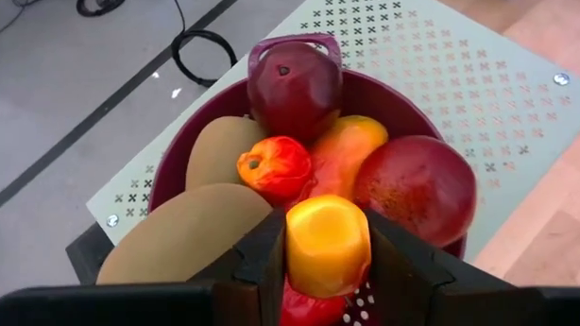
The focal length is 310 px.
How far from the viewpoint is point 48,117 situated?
5.301 ft

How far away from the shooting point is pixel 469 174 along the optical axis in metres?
0.113

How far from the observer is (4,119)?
1669 millimetres

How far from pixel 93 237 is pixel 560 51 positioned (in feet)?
3.331

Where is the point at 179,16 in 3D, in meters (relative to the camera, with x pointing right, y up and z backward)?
(-0.611, 0.806, -1.692)

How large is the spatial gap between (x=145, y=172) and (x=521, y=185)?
0.265 m

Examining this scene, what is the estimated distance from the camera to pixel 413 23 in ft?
0.802

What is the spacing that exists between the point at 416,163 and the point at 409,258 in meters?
0.050

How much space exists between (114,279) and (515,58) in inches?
10.88

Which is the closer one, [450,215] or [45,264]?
[450,215]

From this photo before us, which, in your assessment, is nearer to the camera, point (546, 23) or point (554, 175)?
point (554, 175)

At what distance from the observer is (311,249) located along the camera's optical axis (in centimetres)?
8.6

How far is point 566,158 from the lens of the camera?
33.8 cm

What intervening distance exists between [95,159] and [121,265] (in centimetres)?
162.0

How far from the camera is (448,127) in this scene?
0.209m

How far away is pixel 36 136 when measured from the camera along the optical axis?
1589 mm

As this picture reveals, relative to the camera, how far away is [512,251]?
12.48 inches

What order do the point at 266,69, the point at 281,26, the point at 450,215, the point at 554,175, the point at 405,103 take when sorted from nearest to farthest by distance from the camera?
the point at 450,215, the point at 266,69, the point at 405,103, the point at 281,26, the point at 554,175

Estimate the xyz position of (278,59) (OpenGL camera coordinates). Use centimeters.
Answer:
(-0.5, 4.4, -13.0)

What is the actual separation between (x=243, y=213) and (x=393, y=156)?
6.0 centimetres

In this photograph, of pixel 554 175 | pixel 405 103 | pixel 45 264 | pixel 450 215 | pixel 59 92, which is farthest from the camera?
pixel 59 92

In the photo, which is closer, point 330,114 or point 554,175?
point 330,114

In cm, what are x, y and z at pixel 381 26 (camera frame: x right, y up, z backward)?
(7.5, 11.2, -25.0)
